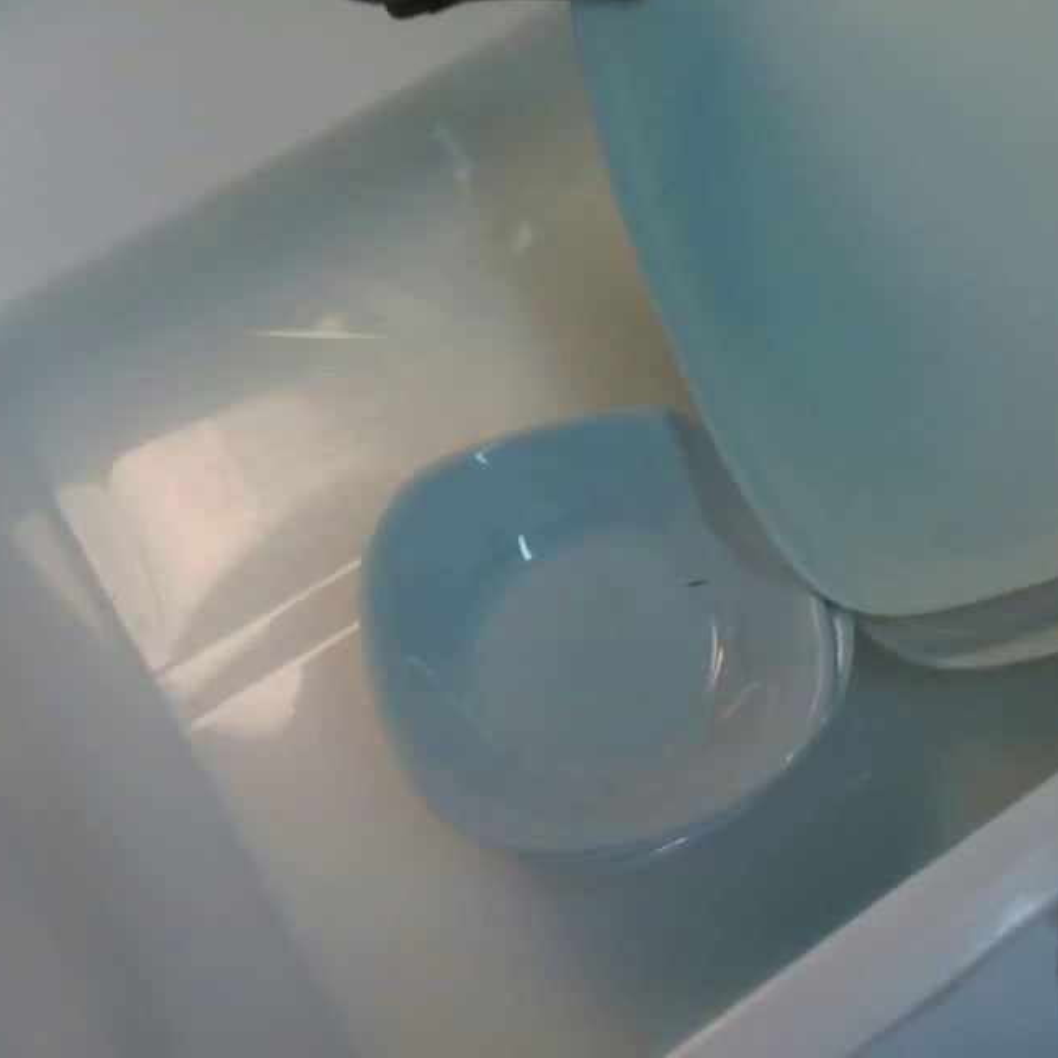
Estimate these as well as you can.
**Is the dish seen at (x=605, y=646)'s width under 19 cm? (yes/no)**
Yes

**Estimate how far from the lens the dish seen at (x=605, y=646) is. Use centimeters.**
44.4 cm

